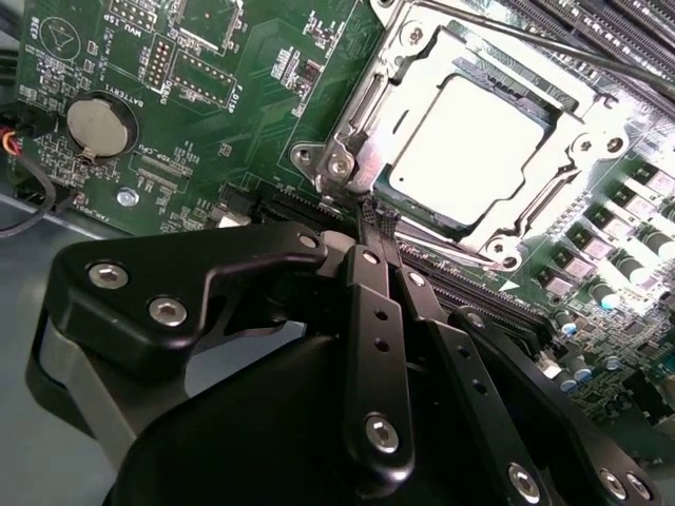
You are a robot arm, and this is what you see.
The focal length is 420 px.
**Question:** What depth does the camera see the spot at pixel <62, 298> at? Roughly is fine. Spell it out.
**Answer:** Seven centimetres

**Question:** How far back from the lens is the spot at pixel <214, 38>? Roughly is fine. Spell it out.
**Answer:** Thirteen centimetres

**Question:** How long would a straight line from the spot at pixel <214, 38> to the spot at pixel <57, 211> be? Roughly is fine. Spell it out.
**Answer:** Nine centimetres

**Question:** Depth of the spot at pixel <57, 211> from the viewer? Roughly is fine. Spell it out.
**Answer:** Fifteen centimetres

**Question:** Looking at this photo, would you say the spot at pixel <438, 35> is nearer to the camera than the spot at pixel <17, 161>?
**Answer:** Yes

